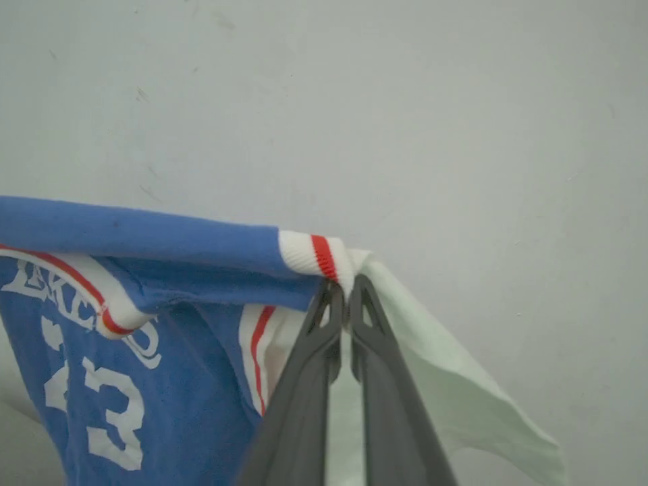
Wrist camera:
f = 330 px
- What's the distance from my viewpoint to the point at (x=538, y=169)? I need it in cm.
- 22.9 centimeters or so.
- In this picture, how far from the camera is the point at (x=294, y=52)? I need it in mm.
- 270 millimeters from the camera.
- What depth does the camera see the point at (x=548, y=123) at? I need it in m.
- 0.230 meters from the camera.
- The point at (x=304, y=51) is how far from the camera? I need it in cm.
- Somewhere near 26.8 centimeters.
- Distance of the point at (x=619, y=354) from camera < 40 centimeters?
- yes
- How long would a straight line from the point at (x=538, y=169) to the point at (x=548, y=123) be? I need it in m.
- Roughly 0.036 meters in a straight line.
